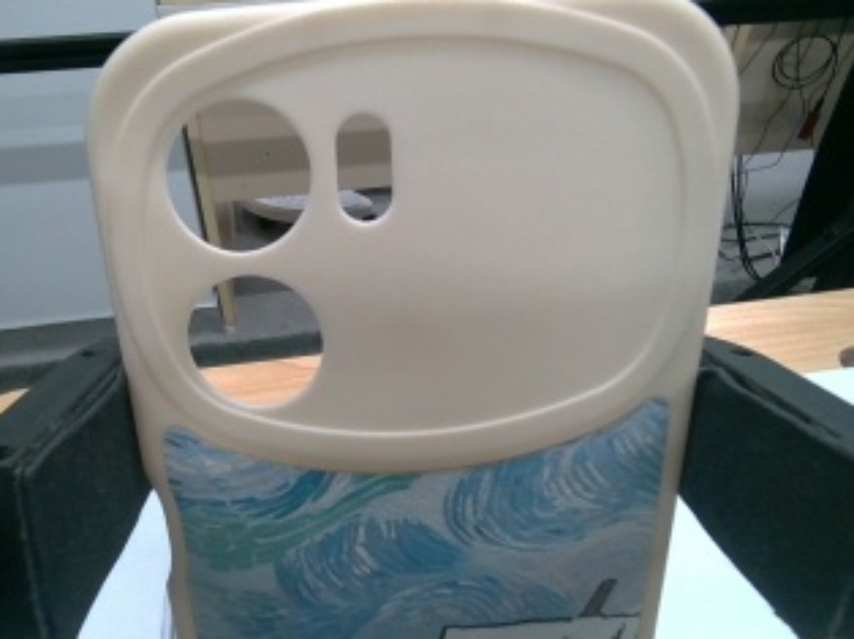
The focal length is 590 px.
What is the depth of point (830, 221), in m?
1.267
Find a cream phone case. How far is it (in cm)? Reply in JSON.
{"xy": [420, 273], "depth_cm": 7.2}
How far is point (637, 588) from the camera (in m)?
0.085
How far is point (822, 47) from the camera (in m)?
1.319
